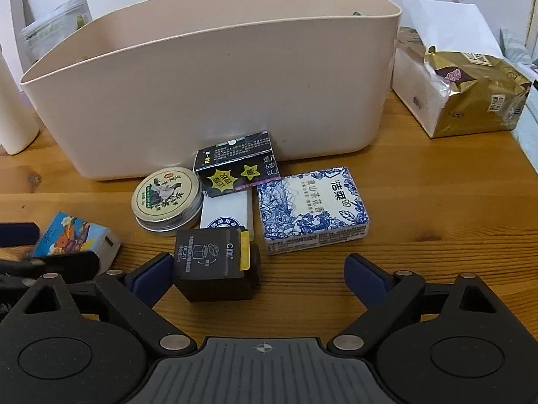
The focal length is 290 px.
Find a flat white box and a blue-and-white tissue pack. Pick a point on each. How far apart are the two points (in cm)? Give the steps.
Flat white box: pixel (226, 213), depth: about 18.4 cm
Blue-and-white tissue pack: pixel (312, 210), depth: about 17.0 cm
Difference in the image plane: about 5.2 cm
Depth difference = 18.4 - 17.0 = 1.4 cm
Straight-line distance = sqrt(difference in the image plane^2 + depth difference^2) = sqrt(5.2^2 + 1.4^2) = 5.4 cm
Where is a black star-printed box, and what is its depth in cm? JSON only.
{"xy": [236, 168], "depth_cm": 18.0}
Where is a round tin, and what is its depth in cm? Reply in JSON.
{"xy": [167, 199], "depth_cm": 19.0}
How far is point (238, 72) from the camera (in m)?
0.156
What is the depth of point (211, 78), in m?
0.156
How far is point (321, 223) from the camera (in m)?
0.165
